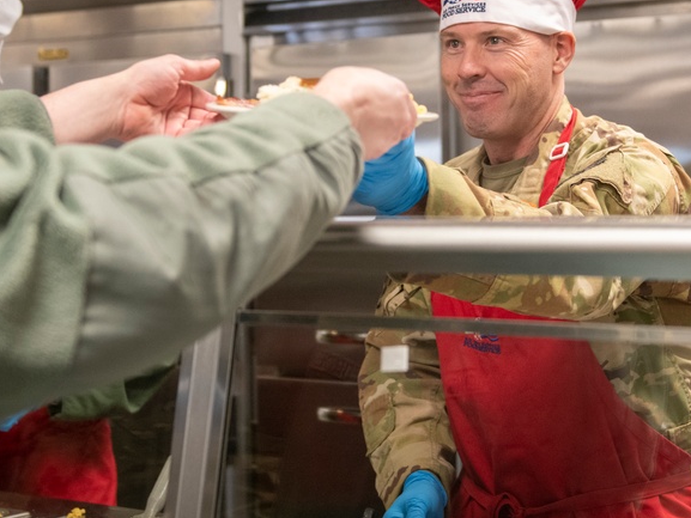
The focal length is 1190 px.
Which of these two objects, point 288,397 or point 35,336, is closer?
point 35,336

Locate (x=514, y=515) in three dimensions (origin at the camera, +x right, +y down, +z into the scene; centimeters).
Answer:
(17, 25, 119)

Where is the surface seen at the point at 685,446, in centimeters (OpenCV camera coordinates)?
(29, 16, 106)

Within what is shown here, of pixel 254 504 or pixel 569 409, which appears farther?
pixel 254 504

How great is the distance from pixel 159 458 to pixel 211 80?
2516 millimetres

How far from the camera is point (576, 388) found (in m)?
1.08

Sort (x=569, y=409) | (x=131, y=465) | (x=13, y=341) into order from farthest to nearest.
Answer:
(x=131, y=465) → (x=569, y=409) → (x=13, y=341)

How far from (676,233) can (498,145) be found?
148 centimetres

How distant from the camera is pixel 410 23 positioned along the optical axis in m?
3.86

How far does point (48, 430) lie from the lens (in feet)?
8.38

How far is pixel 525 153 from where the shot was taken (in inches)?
90.5

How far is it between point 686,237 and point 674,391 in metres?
0.24

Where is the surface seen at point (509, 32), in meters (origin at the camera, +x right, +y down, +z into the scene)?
(0.31, -0.43, 2.29)

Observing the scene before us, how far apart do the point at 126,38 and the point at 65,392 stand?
381 cm

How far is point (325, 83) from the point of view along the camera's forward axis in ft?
3.07

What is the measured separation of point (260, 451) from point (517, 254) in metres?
0.46

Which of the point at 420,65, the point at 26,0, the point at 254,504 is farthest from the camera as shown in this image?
the point at 26,0

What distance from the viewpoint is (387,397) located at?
3.79 feet

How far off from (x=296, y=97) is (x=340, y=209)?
86mm

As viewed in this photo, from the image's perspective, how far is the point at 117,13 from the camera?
4.39 meters

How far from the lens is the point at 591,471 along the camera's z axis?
3.65 feet

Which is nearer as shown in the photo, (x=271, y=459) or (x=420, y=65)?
(x=271, y=459)

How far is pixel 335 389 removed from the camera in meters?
1.20
